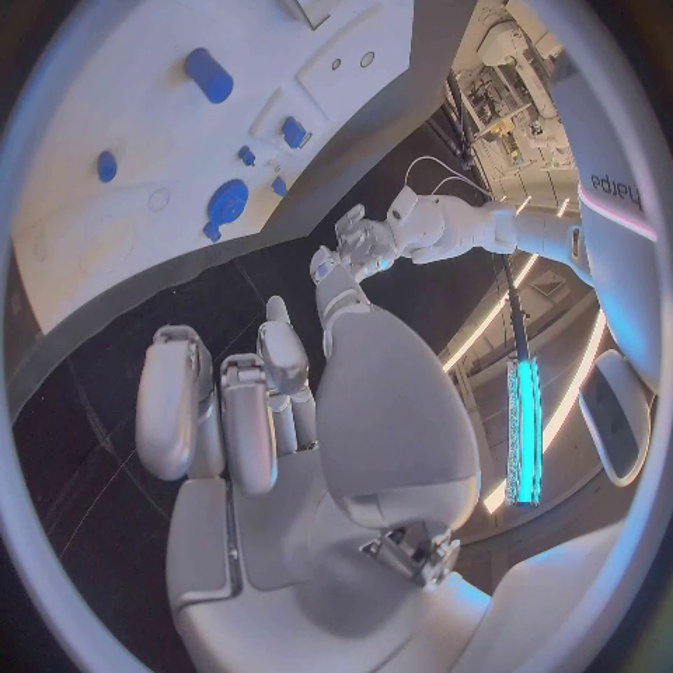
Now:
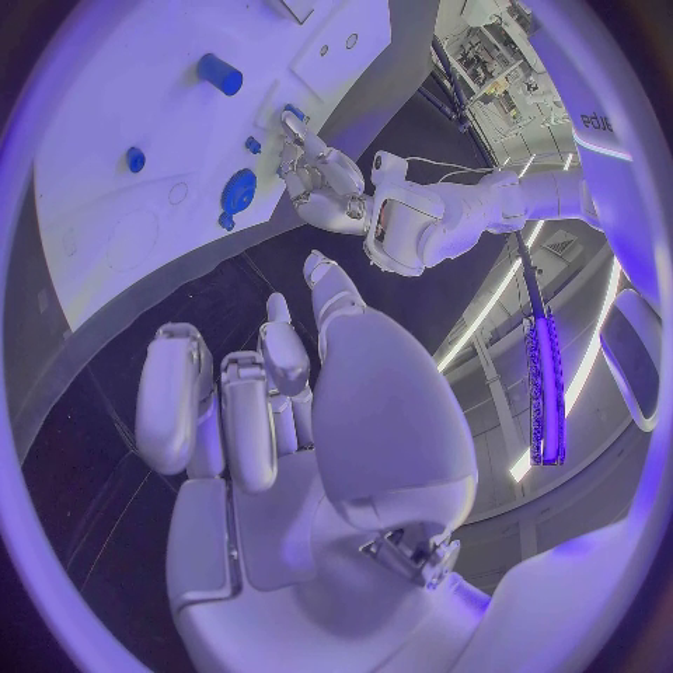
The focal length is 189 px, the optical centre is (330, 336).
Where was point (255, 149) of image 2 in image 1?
[249, 160]
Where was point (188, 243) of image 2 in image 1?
[169, 251]
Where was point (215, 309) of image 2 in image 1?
[198, 311]
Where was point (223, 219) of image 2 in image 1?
[208, 229]
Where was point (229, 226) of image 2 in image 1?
[214, 236]
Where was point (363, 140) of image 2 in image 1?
[365, 164]
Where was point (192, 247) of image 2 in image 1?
[174, 255]
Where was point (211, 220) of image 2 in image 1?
[194, 229]
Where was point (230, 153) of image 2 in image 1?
[220, 162]
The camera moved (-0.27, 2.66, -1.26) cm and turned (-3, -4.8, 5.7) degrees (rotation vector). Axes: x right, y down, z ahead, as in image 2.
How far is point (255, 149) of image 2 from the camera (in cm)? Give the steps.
Match in image 1: (249, 160)
Lens distortion: too large to triangulate
Depth ≈ 17.7 cm
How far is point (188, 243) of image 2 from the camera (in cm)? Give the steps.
Match in image 1: (169, 251)
Lens distortion: too large to triangulate
Depth ≈ 20.8 cm
